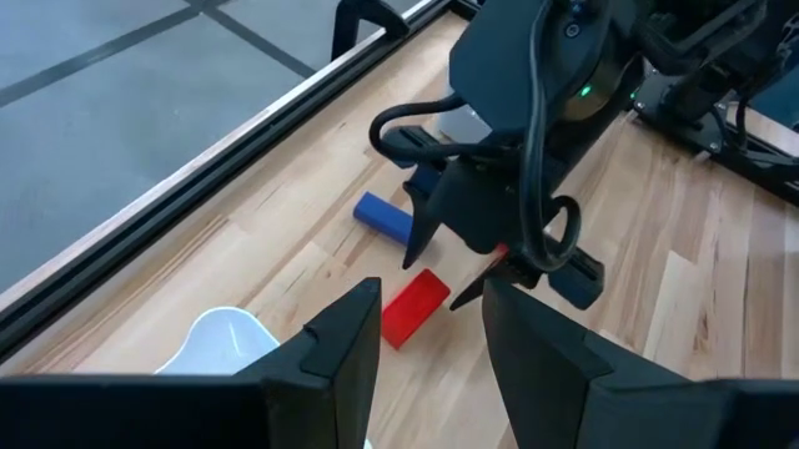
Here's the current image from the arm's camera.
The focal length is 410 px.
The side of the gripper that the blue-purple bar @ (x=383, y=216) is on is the left.
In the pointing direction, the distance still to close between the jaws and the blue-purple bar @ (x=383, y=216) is 0.264 m.
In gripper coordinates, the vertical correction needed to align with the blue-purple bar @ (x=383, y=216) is 0.064 m down.
